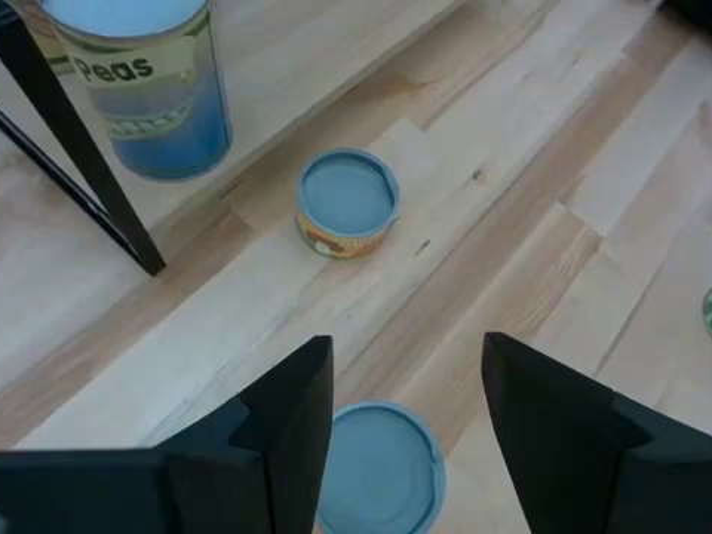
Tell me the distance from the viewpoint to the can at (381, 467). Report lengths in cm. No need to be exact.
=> 22 cm
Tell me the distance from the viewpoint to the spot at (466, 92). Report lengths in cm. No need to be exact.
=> 40 cm
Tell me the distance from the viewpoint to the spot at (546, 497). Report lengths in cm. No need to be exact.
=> 8 cm
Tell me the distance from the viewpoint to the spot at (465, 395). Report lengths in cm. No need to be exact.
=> 29 cm
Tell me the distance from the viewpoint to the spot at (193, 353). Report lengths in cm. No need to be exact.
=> 28 cm
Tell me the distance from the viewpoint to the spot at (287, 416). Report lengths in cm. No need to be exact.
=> 7 cm
